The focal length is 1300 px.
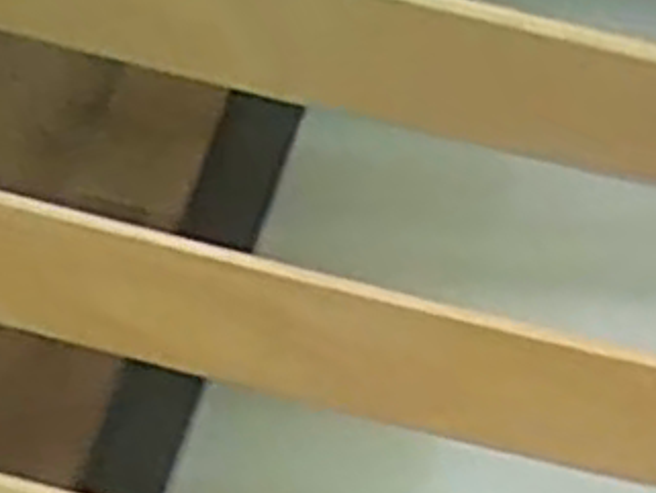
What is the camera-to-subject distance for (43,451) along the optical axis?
80.0 centimetres

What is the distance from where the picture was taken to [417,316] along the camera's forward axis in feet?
1.525

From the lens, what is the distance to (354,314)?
46.8 cm

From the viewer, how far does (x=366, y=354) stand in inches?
18.67

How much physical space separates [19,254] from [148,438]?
33.4 cm

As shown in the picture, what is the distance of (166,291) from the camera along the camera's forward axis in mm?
481

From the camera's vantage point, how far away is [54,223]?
47.9 cm

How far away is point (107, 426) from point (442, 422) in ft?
1.179

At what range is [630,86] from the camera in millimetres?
429

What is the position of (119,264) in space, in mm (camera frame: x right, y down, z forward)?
(-75, 7, 479)

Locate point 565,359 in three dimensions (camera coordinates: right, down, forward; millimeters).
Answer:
(86, 41, 463)

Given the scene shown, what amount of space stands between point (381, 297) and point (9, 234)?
0.137 meters

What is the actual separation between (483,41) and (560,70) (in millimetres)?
27

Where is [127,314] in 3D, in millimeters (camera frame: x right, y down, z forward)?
(-73, 25, 487)

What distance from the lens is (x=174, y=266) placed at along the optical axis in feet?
1.563

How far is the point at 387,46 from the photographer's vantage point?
0.437m

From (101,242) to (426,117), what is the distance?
0.126 m
